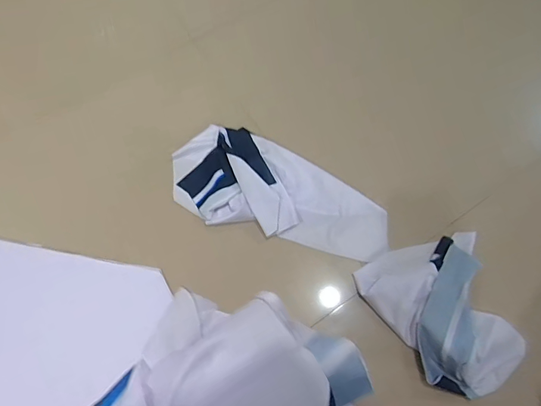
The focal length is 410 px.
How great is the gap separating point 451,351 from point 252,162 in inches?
17.02

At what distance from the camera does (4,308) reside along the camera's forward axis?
653 millimetres

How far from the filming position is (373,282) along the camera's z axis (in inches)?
25.87

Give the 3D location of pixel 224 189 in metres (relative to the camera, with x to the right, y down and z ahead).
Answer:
(-0.079, -0.024, 0.709)

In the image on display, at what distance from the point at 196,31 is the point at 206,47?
4.8cm

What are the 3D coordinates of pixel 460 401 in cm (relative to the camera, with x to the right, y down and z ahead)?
(28.6, 29.8, 60.9)

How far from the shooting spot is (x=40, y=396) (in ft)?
2.07

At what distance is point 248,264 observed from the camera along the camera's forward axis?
2.350 feet

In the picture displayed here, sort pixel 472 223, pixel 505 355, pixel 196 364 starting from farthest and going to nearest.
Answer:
pixel 472 223
pixel 505 355
pixel 196 364

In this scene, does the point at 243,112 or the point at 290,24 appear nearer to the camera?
the point at 290,24

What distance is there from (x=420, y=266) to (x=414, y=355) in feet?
0.46

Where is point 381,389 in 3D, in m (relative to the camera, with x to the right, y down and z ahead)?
(0.180, 0.301, 0.657)

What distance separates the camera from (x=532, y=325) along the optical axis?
891 millimetres

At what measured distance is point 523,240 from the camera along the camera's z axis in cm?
72.2

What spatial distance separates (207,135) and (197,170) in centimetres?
7.0

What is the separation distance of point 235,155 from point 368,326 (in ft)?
1.19

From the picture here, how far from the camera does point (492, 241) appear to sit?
2.582ft

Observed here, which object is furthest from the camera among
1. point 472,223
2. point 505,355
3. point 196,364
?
point 472,223

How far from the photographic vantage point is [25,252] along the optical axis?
68.1 cm

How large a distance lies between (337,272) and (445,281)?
0.579 ft

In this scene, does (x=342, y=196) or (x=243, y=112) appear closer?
(x=342, y=196)

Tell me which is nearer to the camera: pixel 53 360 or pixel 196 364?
pixel 196 364

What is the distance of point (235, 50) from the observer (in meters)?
0.78
